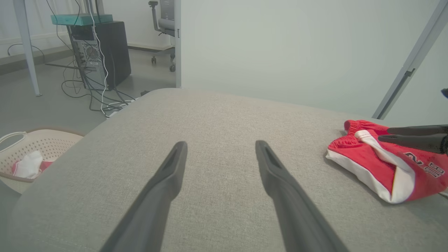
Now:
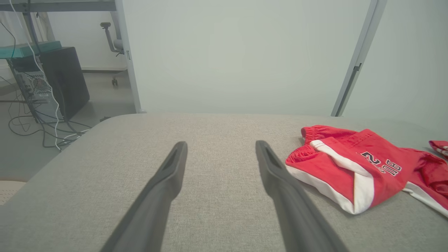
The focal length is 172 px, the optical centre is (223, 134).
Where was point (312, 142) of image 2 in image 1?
[357, 133]
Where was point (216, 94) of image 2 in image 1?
[255, 81]
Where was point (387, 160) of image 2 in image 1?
[431, 163]
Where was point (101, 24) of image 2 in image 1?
[149, 2]
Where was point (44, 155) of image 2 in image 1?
[90, 116]
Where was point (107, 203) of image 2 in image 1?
[166, 154]
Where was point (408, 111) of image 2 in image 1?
out of view
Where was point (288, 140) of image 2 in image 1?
[329, 130]
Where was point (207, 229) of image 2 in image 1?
[251, 188]
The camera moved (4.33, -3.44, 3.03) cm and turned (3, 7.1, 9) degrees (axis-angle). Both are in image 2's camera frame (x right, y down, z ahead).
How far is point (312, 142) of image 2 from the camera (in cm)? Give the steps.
In image 1: (357, 133)
Lens distortion: small
Without the rotation = (357, 133) rotated by (-3, -7.1, -9) degrees = (325, 124)
Shift in y = 124 - 142 = -18 px
Pixels from centre = 124 - 134 = -10 px
Depth = (focal length · move down - pixels from centre · move ahead) / shift = (172 · (-3.44) - (-10) · 3.03) / (-18) = (-591.68 - (-30.3)) / (-18) = -561.38 / (-18) = 31.2 cm
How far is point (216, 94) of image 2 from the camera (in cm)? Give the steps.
In image 1: (255, 81)
Lens distortion: small
Without the rotation = (255, 81) rotated by (-3, -7.1, -9) degrees = (225, 89)
Shift in x = 225 - 216 = 9 px, too small to triangulate
Estimated depth ≈ 82.2 cm
